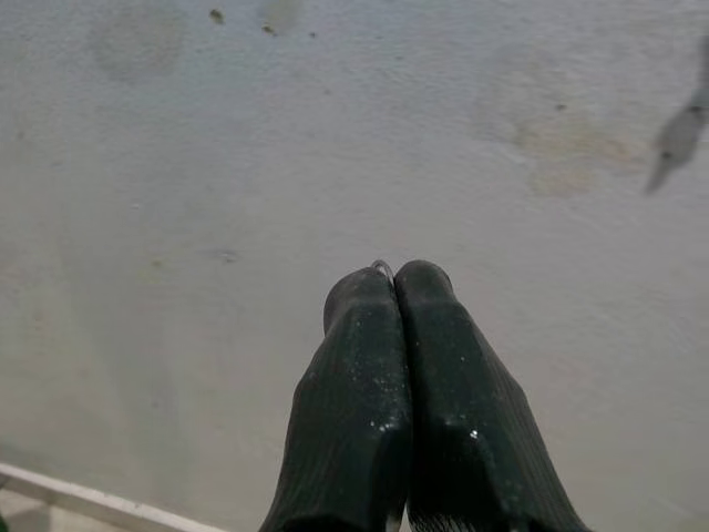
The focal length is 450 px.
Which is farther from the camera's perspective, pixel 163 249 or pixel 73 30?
pixel 163 249

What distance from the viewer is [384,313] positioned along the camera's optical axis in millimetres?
74

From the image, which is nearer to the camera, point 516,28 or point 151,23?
point 516,28

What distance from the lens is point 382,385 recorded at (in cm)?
6.1

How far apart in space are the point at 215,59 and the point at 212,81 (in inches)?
0.57

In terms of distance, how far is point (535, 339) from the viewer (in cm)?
34.5

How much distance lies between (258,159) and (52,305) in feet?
1.091

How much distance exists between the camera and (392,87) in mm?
266

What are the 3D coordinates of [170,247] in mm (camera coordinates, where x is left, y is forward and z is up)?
(158, 390, 11)

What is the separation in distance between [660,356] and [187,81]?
1.253 feet

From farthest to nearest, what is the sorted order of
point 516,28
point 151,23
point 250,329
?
point 250,329, point 151,23, point 516,28

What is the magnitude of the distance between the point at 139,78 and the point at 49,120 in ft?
0.315

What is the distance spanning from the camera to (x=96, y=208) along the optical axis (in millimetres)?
384

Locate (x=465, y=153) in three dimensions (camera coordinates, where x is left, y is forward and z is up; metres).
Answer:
(-0.070, 0.277, 0.066)

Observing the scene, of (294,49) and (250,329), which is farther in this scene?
(250,329)

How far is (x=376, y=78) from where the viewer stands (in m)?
0.266

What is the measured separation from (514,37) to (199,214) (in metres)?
0.253

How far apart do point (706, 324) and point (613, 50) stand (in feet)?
0.647

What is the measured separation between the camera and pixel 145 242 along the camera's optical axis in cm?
39.3

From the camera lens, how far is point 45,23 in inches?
11.76

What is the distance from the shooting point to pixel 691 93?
23.0 cm

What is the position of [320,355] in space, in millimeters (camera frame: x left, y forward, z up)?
(5, 69, -14)

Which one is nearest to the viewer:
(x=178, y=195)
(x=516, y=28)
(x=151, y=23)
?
(x=516, y=28)
